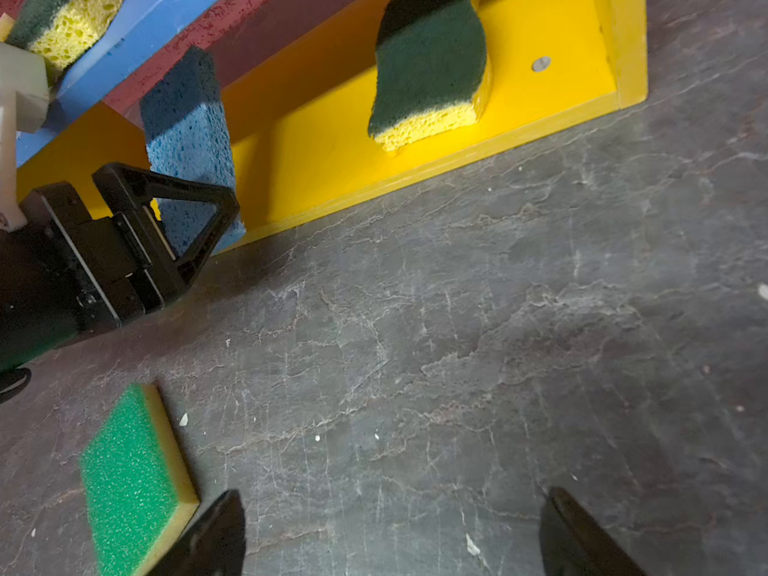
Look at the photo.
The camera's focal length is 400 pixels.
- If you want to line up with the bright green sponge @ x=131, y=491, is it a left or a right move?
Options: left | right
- left
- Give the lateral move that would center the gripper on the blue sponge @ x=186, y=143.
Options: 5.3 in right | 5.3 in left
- 5.3 in left
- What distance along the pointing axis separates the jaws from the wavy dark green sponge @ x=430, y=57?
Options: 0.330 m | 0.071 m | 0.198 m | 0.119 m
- 0.198 m
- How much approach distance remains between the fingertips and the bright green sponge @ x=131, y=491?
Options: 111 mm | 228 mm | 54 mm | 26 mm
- 111 mm
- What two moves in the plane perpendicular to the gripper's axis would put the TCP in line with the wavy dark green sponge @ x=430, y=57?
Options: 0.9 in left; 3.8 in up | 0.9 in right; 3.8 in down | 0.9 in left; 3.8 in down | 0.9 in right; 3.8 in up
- 0.9 in right; 3.8 in up
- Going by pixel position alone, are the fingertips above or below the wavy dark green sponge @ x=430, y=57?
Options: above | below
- below
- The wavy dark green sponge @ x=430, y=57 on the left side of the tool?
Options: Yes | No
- No
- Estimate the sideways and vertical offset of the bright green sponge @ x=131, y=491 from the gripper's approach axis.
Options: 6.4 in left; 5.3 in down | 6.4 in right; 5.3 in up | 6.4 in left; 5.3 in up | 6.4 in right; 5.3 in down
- 6.4 in left; 5.3 in down
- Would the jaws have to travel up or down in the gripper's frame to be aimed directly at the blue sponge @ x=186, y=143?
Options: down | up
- up
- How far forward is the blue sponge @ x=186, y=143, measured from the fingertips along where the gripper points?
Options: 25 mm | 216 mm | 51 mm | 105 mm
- 216 mm
